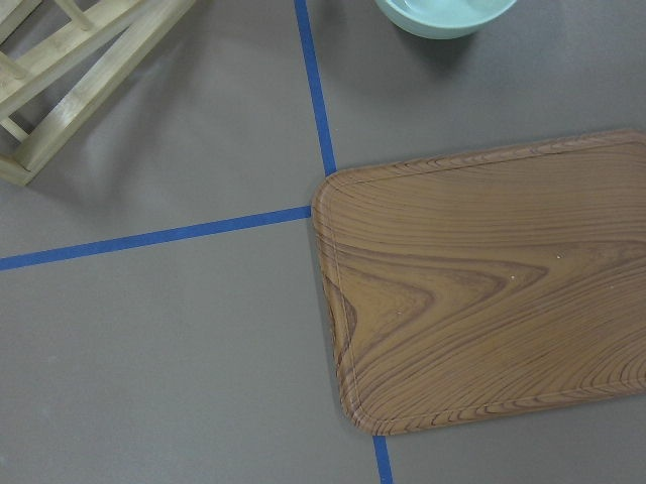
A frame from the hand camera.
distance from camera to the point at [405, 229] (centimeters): 38.3
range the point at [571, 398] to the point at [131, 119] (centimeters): 43.0
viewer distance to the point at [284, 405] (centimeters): 38.1
